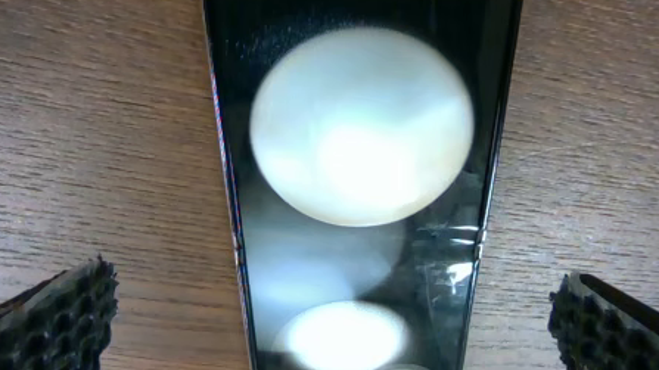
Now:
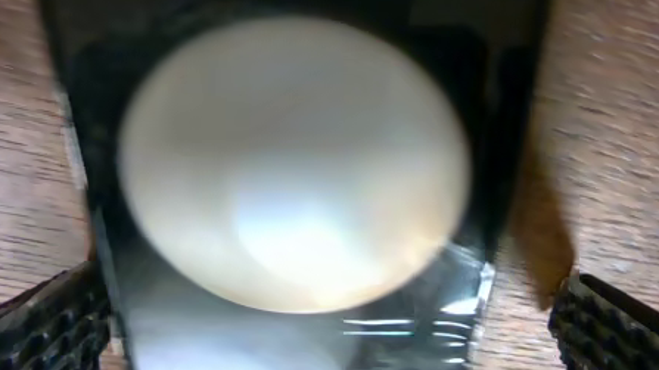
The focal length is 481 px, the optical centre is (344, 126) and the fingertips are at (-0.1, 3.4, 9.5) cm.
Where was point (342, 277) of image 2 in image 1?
[396, 195]
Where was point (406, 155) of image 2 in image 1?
[435, 110]
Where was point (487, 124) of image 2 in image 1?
[485, 90]
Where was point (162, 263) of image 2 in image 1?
[270, 192]
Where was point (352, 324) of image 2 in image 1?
[398, 234]
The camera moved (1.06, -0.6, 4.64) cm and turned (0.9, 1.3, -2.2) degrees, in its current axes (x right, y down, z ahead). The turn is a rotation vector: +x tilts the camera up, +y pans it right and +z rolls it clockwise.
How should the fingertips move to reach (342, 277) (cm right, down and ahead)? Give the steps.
Same point in image 1: (396, 195)
Lens distortion: small
Without the rotation = (396, 195) rotated by (-0.9, -1.3, 2.2) degrees = (382, 204)
Parallax in y = 204 − 277 = -73 px
Pixels from centre = 204 − 126 = 78 px
Depth = (focal length × move down − pixels from centre × move ahead) ÷ parallax = (481 × (-0.6) − 78 × 4.64) ÷ (-73) = (-288.6 − 361.92) ÷ (-73) = -650.52 ÷ (-73) = 8.9 cm
Right of the camera = (x − centre x) × depth ÷ focal length = (342 − 344) × 8.9 ÷ 481 = 0.0 cm
Down from the camera = (y − centre y) × depth ÷ focal length = (277 − 126) × 8.9 ÷ 481 = 2.8 cm
From the fingertips = (right, down, depth) − fingertips = (0.0, 2.8, 8.9) − (-0.1, 3.4, 9.5) = (0.1, -0.6, -0.6) cm
Between the fingers? yes
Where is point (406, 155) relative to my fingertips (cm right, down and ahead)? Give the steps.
Same point in image 1: (435, 110)
Lens distortion: small
Without the rotation = (435, 110) rotated by (-0.9, -1.3, 2.2) degrees = (424, 121)
Parallax in y = 121 − 155 = -34 px
Pixels from centre = 121 − 126 = -5 px
Depth = (focal length × move down − pixels from centre × move ahead) ÷ parallax = (481 × (-0.6) − (-5) × 4.64) ÷ (-34) = (-288.6 − (-23.2)) ÷ (-34) = -265.4 ÷ (-34) = 7.8 cm
Right of the camera = (x − centre x) × depth ÷ focal length = (406 − 344) × 7.8 ÷ 481 = 1.0 cm
Down from the camera = (y − centre y) × depth ÷ focal length = (155 − 126) × 7.8 ÷ 481 = 0.5 cm
From the fingertips = (right, down, depth) − fingertips = (1.0, 0.5, 7.8) − (-0.1, 3.4, 9.5) = (1.1, -2.9, -1.7) cm
Between the fingers? no
